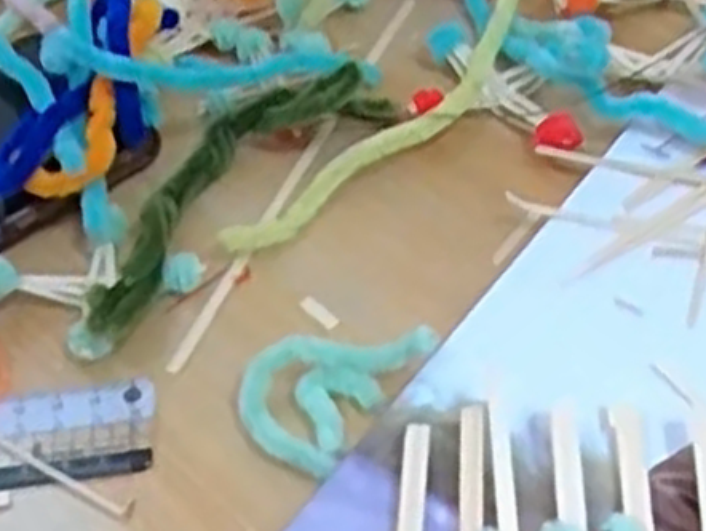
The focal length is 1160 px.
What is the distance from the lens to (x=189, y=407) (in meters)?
0.302

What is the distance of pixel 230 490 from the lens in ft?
0.937

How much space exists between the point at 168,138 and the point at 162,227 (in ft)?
0.166

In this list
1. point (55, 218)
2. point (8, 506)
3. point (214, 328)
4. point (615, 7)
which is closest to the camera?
point (8, 506)

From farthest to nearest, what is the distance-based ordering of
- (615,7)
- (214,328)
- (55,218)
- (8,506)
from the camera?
1. (615,7)
2. (55,218)
3. (214,328)
4. (8,506)

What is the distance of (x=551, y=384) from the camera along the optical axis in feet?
0.947

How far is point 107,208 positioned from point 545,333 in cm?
13.5

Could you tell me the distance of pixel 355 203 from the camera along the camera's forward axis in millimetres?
349

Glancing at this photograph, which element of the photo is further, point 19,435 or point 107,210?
point 107,210

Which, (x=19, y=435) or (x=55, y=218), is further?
(x=55, y=218)

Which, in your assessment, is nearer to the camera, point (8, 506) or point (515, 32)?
point (8, 506)

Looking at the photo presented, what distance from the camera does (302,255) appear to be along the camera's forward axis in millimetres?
339

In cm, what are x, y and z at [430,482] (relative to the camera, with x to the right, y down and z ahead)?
(1.8, 5.0, 26.8)

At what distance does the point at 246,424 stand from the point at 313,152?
0.344 ft

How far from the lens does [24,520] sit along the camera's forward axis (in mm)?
283

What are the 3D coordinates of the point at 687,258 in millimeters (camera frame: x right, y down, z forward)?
(91, -2, 313)

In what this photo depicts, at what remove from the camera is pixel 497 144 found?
1.175ft

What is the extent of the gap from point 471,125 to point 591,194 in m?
0.048

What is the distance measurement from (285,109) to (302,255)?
0.050 m

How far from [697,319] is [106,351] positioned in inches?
6.21

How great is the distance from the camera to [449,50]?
1.271 feet

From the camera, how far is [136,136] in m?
0.358

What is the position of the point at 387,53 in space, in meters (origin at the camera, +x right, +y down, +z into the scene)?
(0.012, -0.073, 0.400)
